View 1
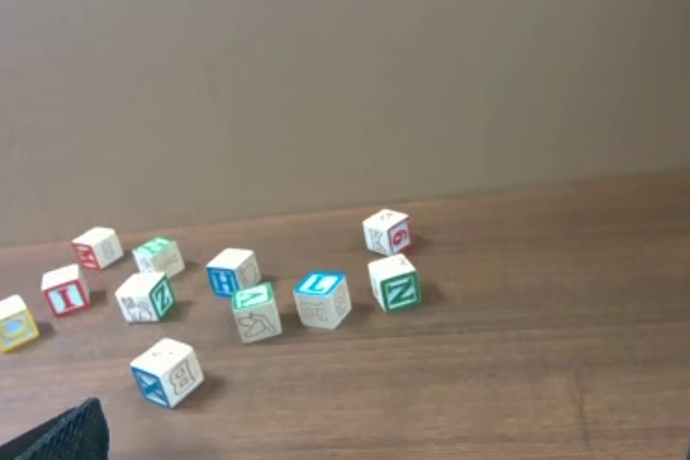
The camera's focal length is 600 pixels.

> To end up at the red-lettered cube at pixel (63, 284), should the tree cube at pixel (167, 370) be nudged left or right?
left
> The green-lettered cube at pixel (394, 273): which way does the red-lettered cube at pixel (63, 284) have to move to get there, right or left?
right
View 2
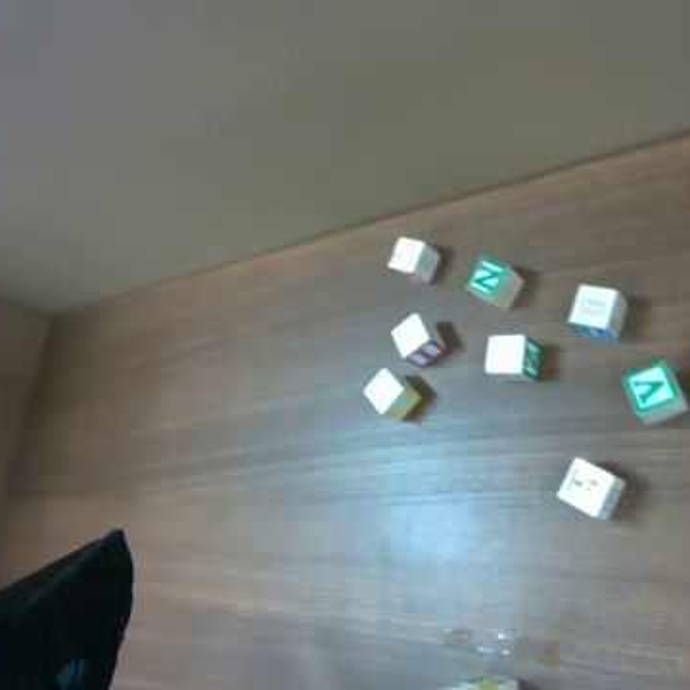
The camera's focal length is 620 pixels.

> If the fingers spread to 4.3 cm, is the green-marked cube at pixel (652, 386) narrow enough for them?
yes
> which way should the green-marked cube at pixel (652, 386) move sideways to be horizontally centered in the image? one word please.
left
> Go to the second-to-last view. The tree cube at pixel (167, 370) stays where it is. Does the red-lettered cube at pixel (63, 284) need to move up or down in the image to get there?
down
